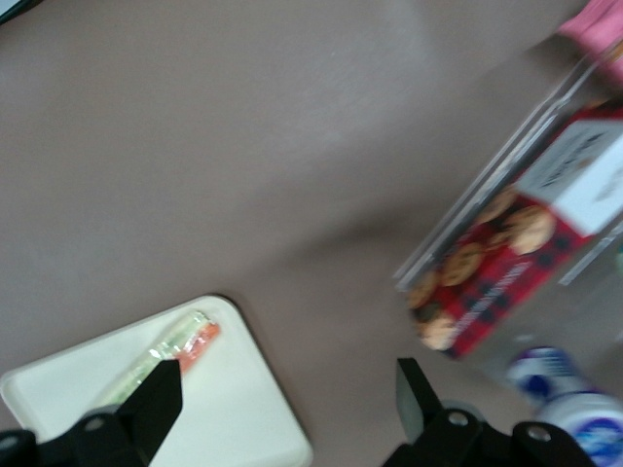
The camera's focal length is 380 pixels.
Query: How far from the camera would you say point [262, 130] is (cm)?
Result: Its depth is about 39.3 cm.
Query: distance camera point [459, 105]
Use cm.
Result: I'd estimate 36.4 cm.
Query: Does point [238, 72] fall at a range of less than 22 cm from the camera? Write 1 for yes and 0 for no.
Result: 0
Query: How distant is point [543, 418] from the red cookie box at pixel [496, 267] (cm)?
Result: roughly 11.1 cm
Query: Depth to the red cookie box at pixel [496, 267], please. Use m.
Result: Around 0.288 m.
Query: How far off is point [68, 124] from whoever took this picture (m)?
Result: Around 0.414 m.
